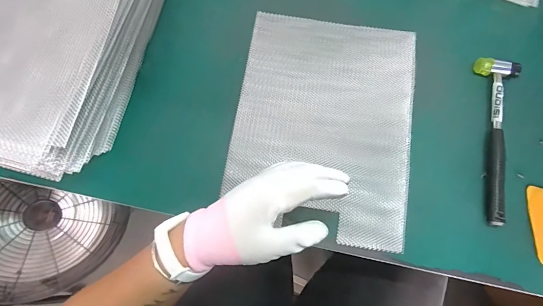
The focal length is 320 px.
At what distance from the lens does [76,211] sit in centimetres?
95.9

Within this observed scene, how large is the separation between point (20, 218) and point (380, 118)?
92.1 centimetres

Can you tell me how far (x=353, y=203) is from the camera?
437 millimetres

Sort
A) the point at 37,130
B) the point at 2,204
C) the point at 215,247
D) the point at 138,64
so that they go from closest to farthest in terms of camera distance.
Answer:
the point at 215,247, the point at 37,130, the point at 138,64, the point at 2,204

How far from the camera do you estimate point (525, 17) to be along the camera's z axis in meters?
0.476

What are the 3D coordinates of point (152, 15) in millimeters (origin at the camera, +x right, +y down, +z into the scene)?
(-171, -199, 485)

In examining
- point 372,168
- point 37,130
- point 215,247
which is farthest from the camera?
point 372,168

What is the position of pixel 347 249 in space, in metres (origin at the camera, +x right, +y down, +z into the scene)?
(0.102, 0.127, 0.422)

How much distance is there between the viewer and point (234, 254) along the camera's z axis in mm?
305

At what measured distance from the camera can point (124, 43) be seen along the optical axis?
17.41 inches

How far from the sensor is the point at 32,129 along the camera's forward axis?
0.384 meters

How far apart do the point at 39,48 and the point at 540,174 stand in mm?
666

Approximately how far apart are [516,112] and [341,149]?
274mm

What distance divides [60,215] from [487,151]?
3.303 feet

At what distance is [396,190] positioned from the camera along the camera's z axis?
432 mm

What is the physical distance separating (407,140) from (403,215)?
0.106 m

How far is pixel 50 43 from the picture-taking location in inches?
15.94

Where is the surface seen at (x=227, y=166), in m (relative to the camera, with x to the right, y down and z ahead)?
(-0.058, 0.018, 0.452)

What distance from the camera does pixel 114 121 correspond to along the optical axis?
47.0 cm

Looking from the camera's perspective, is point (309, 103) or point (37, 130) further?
point (309, 103)

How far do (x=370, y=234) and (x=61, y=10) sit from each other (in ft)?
1.571

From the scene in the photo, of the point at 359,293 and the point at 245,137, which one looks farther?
the point at 359,293

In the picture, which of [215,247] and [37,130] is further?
[37,130]
